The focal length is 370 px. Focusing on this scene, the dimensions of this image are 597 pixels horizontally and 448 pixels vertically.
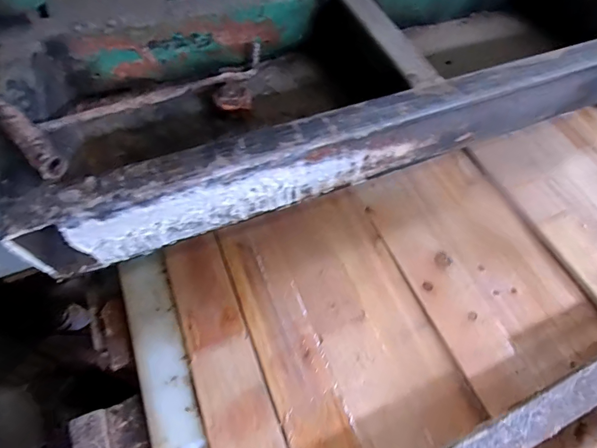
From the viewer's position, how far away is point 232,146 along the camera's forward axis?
0.419 metres

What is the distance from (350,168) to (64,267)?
1.161 feet

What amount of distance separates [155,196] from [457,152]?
508 mm

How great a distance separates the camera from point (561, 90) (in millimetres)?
526

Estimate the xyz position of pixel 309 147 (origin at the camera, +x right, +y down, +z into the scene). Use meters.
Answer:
(0.014, -0.088, 0.421)

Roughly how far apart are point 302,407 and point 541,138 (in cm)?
63.9

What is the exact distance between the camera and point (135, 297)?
0.529m

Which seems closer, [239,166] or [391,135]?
[239,166]

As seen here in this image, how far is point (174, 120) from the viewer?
1.908 feet

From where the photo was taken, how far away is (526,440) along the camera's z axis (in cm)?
38.0

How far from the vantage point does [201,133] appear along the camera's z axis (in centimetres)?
57.8

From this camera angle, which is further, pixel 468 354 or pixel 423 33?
pixel 423 33

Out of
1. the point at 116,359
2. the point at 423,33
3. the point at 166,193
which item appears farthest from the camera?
the point at 423,33

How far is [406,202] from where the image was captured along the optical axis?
59.8 cm

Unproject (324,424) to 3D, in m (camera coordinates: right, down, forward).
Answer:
(0.032, 0.236, 0.433)

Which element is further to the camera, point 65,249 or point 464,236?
point 464,236

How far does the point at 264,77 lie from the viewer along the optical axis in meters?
0.637

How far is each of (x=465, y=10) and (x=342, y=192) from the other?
1.644ft

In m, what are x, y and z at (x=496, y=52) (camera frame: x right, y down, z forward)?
(0.388, -0.336, 0.685)

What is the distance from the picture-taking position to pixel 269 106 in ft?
2.046

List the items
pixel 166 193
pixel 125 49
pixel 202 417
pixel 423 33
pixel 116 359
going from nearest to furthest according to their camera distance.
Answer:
pixel 166 193 < pixel 202 417 < pixel 116 359 < pixel 125 49 < pixel 423 33

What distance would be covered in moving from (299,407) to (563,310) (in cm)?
38.9

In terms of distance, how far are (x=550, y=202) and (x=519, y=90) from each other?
22.3 centimetres
